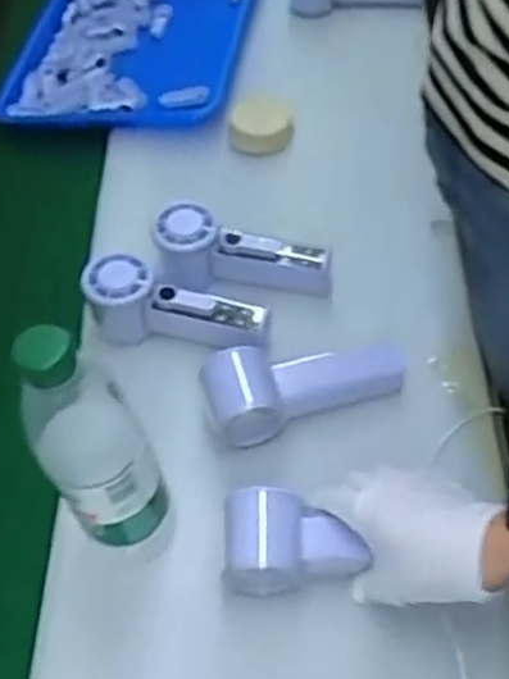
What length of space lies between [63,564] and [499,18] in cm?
46.0

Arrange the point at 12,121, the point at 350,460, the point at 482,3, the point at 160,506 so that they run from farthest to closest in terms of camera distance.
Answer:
the point at 12,121 → the point at 350,460 → the point at 160,506 → the point at 482,3

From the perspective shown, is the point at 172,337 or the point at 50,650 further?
the point at 172,337

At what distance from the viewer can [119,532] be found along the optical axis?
0.556 m

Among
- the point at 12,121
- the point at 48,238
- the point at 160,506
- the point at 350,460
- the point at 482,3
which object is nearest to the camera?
the point at 482,3

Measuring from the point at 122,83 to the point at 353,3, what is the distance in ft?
0.940

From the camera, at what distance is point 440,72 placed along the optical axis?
546mm

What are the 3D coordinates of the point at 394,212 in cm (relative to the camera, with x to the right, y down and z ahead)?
(17.5, -15.9, 105.1)

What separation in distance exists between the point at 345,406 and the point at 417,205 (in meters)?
0.459

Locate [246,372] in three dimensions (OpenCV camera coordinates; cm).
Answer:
(-0.6, 2.5, 62.8)

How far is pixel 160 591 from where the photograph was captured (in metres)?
0.598

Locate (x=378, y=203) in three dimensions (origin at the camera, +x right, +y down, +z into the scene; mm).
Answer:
(154, -168, 1040)

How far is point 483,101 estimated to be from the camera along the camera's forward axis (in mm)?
506

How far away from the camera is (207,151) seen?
899mm

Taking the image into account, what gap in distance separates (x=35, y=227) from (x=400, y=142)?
447 mm

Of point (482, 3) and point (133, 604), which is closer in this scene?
point (482, 3)

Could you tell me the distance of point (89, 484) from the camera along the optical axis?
0.509m

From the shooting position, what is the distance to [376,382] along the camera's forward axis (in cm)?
63.9

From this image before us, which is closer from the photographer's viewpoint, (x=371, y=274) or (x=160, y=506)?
(x=160, y=506)

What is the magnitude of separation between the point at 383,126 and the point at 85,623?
678 millimetres

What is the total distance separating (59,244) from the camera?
0.820 metres

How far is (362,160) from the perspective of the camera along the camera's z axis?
102.3 cm

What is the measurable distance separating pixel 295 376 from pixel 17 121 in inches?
18.11
